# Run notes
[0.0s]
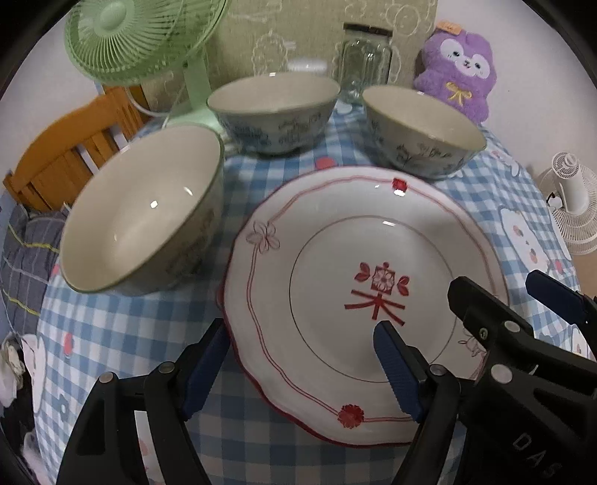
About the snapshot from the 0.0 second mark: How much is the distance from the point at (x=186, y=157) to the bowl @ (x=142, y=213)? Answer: 5.7 centimeters
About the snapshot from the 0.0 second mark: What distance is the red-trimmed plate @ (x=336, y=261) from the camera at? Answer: 15.0 centimeters
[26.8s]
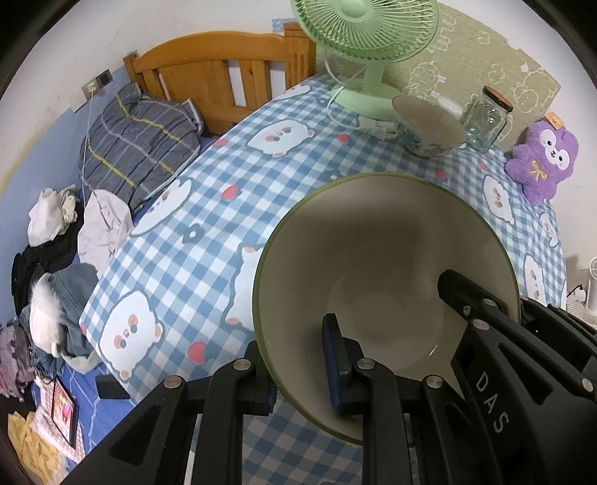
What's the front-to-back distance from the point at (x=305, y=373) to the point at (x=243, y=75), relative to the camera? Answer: 42.2 centimeters
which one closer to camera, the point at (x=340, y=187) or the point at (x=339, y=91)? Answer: the point at (x=340, y=187)
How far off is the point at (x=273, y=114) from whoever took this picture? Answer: 33.9 centimeters
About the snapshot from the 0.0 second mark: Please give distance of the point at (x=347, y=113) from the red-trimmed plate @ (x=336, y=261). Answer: 24.7 centimeters
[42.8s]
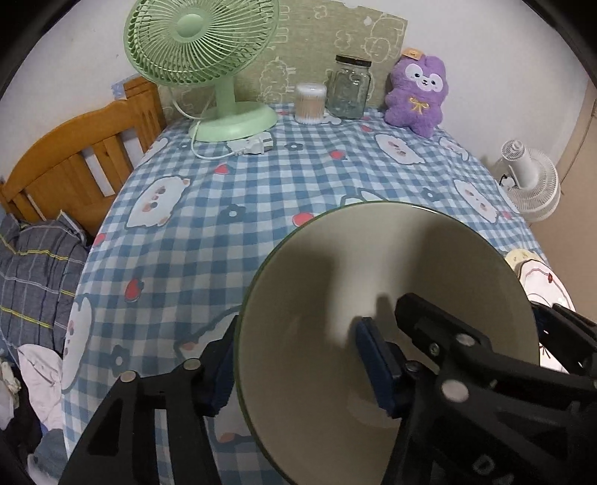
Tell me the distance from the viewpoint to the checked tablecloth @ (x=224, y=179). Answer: 26.7 centimeters
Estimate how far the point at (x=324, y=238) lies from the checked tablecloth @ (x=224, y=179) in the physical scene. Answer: 21.8 centimeters
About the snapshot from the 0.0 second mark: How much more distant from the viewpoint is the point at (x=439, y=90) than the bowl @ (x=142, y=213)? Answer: 8.8 centimeters
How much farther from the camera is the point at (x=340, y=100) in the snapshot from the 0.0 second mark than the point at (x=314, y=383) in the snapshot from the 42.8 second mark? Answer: 19.6 centimeters
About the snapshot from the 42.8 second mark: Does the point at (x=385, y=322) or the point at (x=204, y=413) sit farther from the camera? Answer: the point at (x=385, y=322)
